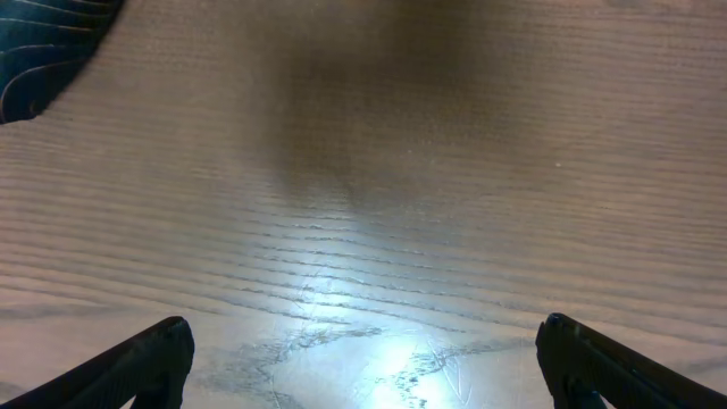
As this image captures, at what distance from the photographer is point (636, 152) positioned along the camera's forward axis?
7.77 inches

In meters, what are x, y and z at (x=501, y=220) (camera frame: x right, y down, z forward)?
(0.074, 0.008, 0.202)

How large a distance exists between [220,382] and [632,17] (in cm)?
30.2

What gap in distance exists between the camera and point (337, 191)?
20.1 centimetres

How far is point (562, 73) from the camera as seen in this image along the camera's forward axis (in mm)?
193

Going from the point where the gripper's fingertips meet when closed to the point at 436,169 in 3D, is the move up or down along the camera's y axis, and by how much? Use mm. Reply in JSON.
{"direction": "up", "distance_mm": 53}

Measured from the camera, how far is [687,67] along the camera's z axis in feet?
0.630

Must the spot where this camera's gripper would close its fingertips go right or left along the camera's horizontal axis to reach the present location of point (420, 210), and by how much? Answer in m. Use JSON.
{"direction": "right", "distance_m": 0.031}

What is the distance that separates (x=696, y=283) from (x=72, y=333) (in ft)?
1.175

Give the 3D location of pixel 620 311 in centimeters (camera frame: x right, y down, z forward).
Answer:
(14.5, 6.0, 20.8)

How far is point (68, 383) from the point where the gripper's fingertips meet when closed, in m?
0.060

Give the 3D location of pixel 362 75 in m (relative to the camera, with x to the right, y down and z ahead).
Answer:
(-0.002, -0.068, 0.194)

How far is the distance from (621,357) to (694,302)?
0.638 ft

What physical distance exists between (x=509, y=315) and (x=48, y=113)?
27.7cm

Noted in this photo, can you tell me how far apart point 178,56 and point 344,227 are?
126 mm

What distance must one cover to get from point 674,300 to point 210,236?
0.263m

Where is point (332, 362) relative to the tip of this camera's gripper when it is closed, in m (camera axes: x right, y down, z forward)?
(-0.019, 0.057, 0.117)

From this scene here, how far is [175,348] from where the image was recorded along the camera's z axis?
89mm

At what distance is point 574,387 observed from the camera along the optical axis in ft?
0.263

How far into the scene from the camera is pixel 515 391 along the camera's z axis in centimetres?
21.4

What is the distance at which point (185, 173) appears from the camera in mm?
200

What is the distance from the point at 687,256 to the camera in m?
0.204
